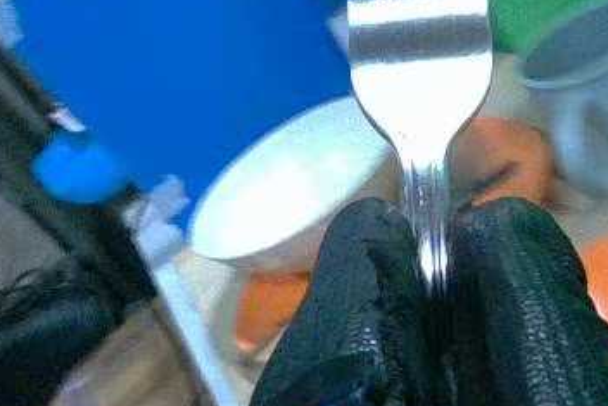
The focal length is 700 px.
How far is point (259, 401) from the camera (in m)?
0.066
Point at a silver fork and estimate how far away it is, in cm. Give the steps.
Pixel: (418, 26)
Endpoints: (350, 34), (489, 27)
Size in the image = √((489 − 350)² + (34 − 27)²) = 139 px
Physical size ≈ 2.4 cm
Depth = focal length × physical size ÷ size in the image = 700 × 2.4 ÷ 139 = 12.1 cm
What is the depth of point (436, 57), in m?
0.119
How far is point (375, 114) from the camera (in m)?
0.117
